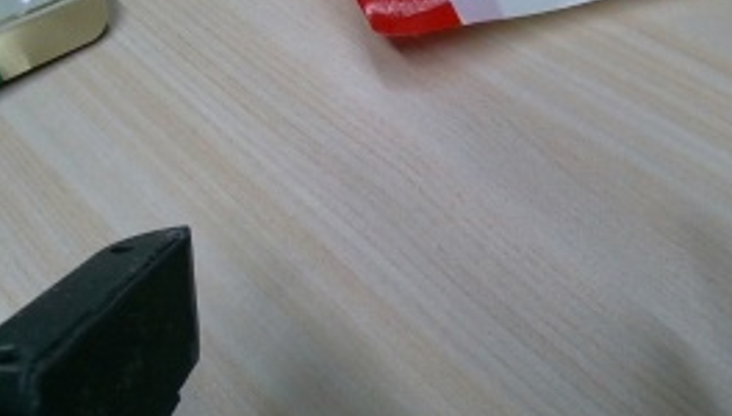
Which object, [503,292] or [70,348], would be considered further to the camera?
[503,292]

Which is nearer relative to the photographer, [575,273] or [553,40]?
[575,273]

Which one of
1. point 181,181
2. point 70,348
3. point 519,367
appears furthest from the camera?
point 181,181

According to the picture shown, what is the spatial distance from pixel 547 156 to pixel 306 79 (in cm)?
5.9

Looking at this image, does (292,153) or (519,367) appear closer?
(519,367)

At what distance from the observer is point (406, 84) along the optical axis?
0.14 metres

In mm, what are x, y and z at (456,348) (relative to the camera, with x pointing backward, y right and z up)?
(-113, 17, -26)

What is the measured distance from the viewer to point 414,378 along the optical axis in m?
0.11

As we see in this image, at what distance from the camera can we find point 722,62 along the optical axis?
5.31 inches

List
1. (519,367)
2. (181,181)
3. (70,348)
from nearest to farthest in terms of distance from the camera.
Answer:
(70,348)
(519,367)
(181,181)

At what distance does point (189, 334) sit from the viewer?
8.4 centimetres

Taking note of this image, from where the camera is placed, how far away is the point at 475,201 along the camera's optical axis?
0.13 metres

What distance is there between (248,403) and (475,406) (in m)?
0.04

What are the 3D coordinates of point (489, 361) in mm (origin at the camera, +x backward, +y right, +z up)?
(-111, 23, -29)

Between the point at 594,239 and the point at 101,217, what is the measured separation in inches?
4.11

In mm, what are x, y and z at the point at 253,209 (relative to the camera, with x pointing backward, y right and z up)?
(-131, -24, 0)

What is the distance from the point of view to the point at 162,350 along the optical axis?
0.252ft

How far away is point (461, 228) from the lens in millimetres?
124

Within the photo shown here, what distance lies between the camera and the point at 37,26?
0.15 m

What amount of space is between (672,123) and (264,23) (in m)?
0.10

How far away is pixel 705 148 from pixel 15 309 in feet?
0.49

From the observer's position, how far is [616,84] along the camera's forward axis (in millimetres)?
135
